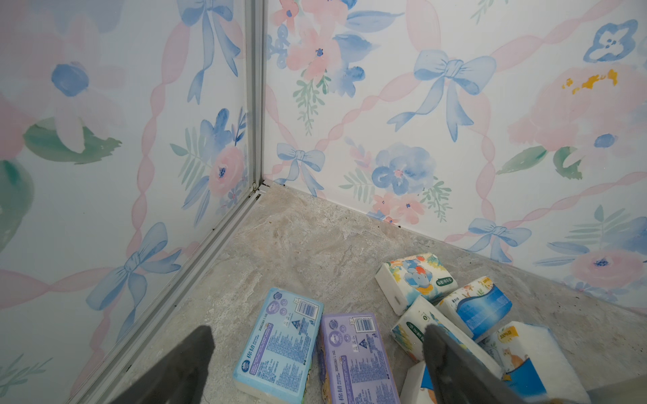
**Which sideways error, right or left from the camera's view, does the light blue pack at (280, 342) have when the gripper is the reference?**
left

**Which direction, left or right, in the camera's frame, would you tell someone to slide the gripper so it sits level with the lavender pack at (353, 360) side to side?**
right

**Which direction, left or right, do you sweep the light blue pack at (280, 342) to get it farther from the gripper, as the camera sees it?**
left

